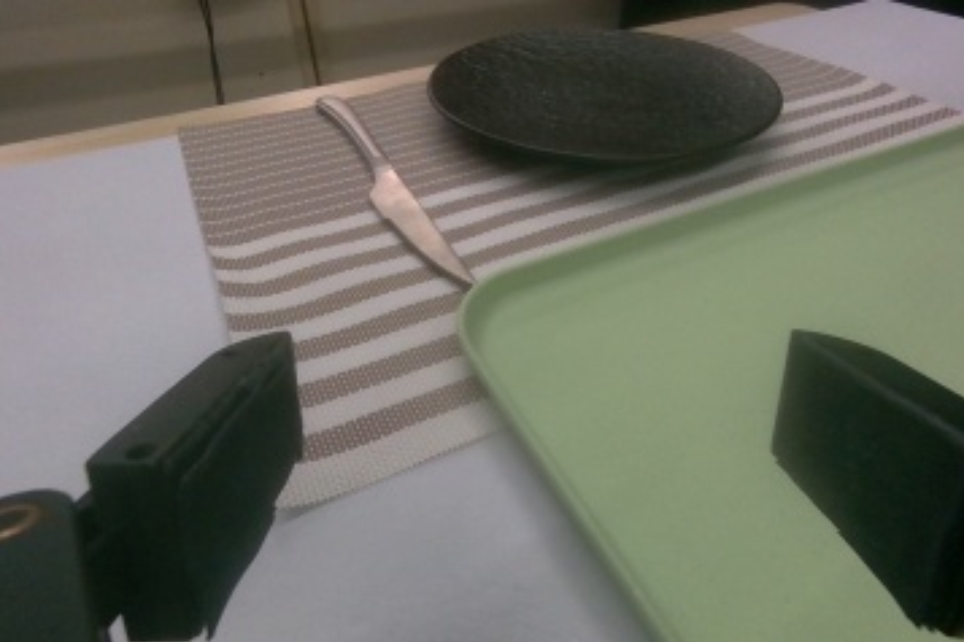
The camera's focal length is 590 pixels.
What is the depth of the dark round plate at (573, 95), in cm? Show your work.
Physical size ≈ 20.2 cm
Opposite edges: (430, 95), (779, 95)
Size in pixels = 779 - 430 = 349 px
Depth = focal length · physical size / size in pixels = 590 · 20.2 / 349 = 34.1 cm
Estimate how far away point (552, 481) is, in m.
0.17
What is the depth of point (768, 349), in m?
0.21
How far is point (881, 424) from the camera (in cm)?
7.4
